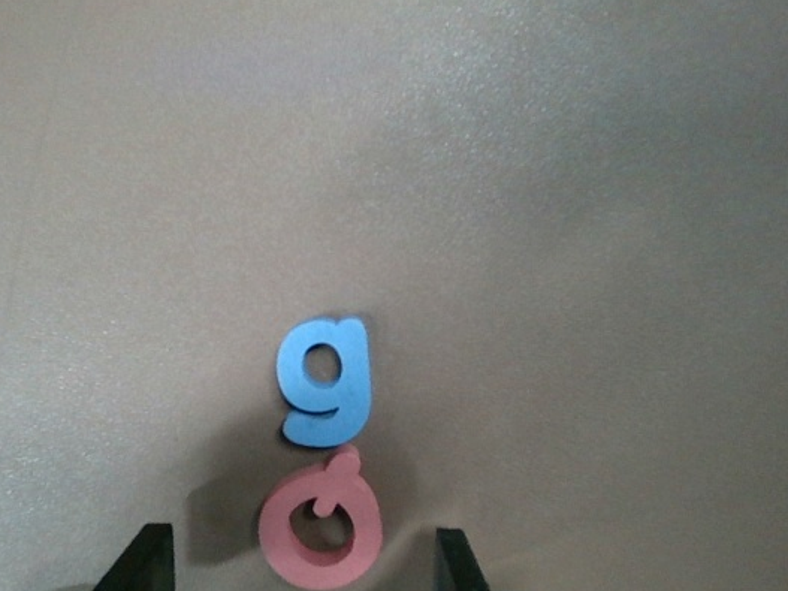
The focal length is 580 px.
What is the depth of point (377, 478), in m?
0.158
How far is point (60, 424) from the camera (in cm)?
15.8
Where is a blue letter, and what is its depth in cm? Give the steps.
Position in the image: (332, 409)
Opposite edges: (319, 319), (329, 446)
Size in the image = √((329 − 319)² + (446 − 319)²) = 127 px
True size ≈ 3.3 cm
Distance = focal length × true size ÷ size in the image = 580 × 3.3 ÷ 127 = 15.1 cm
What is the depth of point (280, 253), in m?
0.152
